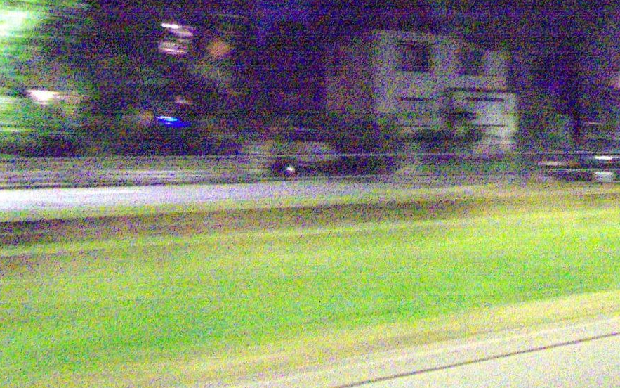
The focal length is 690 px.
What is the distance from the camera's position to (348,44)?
36.2m

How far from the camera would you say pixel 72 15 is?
2019 centimetres

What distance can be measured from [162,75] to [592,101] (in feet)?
118

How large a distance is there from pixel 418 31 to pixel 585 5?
16.7 m

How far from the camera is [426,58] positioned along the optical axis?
34386 mm

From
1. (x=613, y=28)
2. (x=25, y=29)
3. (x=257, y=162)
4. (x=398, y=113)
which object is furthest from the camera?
(x=613, y=28)

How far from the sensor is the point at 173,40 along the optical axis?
2223 cm

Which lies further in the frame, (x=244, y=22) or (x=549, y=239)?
(x=244, y=22)

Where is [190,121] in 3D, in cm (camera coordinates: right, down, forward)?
(-337, -205, 2106)

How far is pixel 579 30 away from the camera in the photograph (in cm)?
1688

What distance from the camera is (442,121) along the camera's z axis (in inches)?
1370

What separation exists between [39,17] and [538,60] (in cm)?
6454

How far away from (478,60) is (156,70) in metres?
19.8

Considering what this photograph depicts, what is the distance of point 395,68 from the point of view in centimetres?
3368

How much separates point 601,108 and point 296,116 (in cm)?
2327

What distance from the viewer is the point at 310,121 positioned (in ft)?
106

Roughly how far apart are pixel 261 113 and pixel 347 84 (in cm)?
538

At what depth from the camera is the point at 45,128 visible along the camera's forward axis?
1954 cm

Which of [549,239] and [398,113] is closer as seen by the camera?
[549,239]

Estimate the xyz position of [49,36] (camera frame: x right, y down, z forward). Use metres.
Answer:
(-6.78, -4.09, 19.76)

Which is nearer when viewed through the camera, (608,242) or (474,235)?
(474,235)

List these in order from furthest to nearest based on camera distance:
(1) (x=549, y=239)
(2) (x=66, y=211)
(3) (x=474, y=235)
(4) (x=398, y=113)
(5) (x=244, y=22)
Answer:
(5) (x=244, y=22) → (4) (x=398, y=113) → (2) (x=66, y=211) → (1) (x=549, y=239) → (3) (x=474, y=235)

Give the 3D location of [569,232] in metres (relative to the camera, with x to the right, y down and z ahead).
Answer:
(2.42, 0.37, 6.24)
